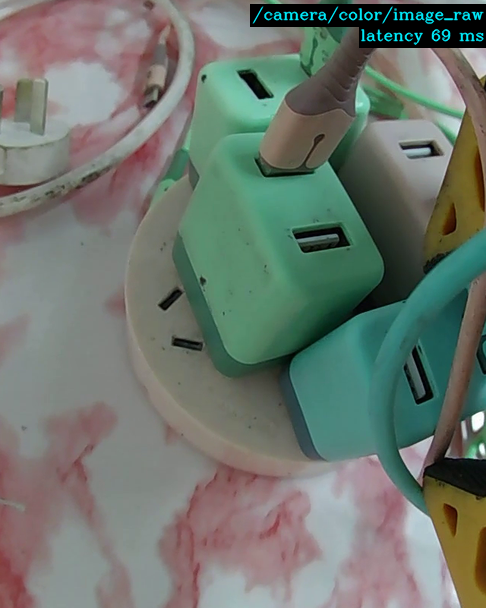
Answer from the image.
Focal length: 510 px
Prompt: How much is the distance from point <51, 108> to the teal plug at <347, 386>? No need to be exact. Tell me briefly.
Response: Looks like 7 inches.

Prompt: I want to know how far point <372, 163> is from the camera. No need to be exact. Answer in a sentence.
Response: The camera is 4 inches from point <372, 163>.

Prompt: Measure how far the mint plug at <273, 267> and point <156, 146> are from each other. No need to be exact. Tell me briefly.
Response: Best guess: 5 inches.

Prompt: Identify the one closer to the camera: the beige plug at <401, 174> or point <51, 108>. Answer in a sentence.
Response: The beige plug at <401, 174> is closer to the camera.

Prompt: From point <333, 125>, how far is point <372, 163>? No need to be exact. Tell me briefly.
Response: approx 1 inch

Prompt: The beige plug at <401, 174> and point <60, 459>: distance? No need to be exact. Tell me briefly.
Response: Best guess: 5 inches.

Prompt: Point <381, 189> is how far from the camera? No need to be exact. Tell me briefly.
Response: Close to 4 inches.

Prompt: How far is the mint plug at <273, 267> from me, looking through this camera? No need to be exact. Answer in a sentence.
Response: I'd estimate 4 inches.

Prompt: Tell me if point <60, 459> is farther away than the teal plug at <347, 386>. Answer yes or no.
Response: Yes

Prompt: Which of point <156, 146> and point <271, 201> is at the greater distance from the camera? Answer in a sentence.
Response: I think point <156, 146>.

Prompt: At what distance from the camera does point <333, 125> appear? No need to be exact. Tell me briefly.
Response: Close to 4 inches.

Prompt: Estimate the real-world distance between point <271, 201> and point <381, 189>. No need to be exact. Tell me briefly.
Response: 1 inch or so.

